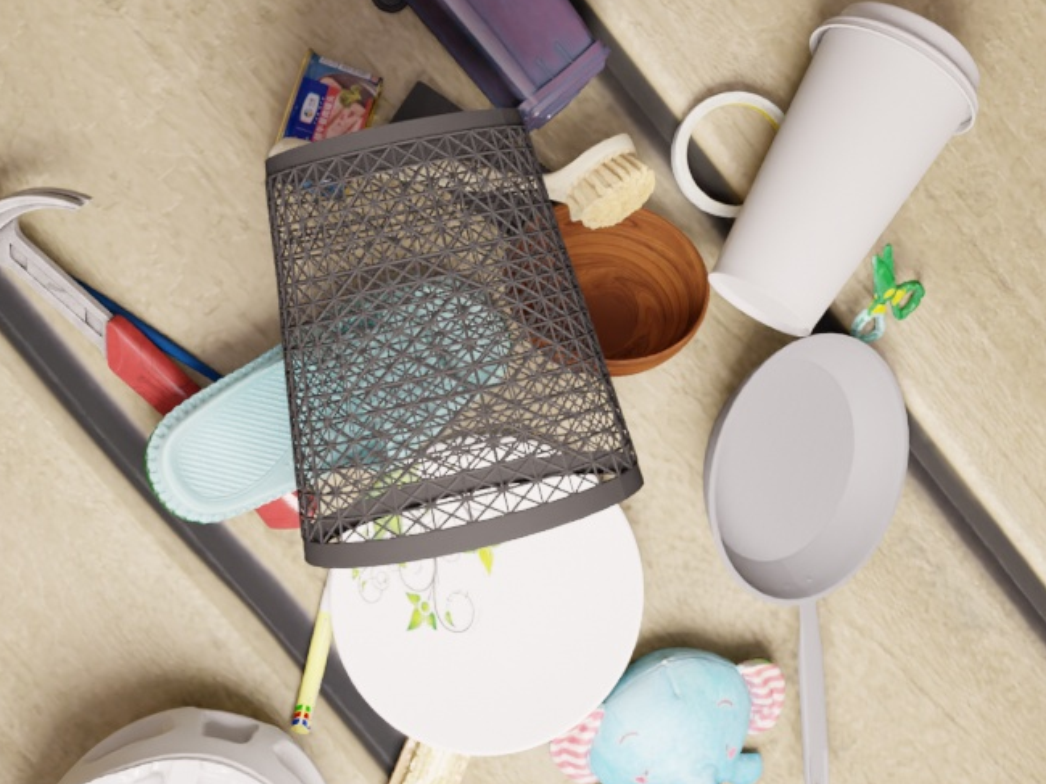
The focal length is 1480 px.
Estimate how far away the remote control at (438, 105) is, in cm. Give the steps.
Edge pixels: (401, 102), (503, 206)
Actual size across the view ≈ 10.8 cm
Apparent size = √((503 − 401)² + (206 − 102)²) = 146 px
Depth = focal length × actual size ÷ apparent size = 1480 × 10.8 ÷ 146 = 109.5 cm
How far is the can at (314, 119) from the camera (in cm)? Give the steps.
Edge pixels: (354, 68), (307, 189)
Actual size across the view ≈ 9.3 cm
Apparent size = √((354 − 307)² + (189 − 68)²) = 130 px
Depth = focal length × actual size ÷ apparent size = 1480 × 9.3 ÷ 130 = 105.9 cm
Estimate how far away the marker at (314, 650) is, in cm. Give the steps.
Edge pixels: (328, 586), (293, 734)
Actual size across the view ≈ 11.3 cm
Apparent size = √((328 − 293)² + (734 − 586)²) = 152 px
Depth = focal length × actual size ÷ apparent size = 1480 × 11.3 ÷ 152 = 110.0 cm
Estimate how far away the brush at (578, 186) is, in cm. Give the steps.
Edge pixels: (273, 157), (637, 150)
Actual size across the view ≈ 25.5 cm
Apparent size = √((637 − 273)² + (157 − 150)²) = 364 px
Depth = focal length × actual size ÷ apparent size = 1480 × 25.5 ÷ 364 = 103.7 cm
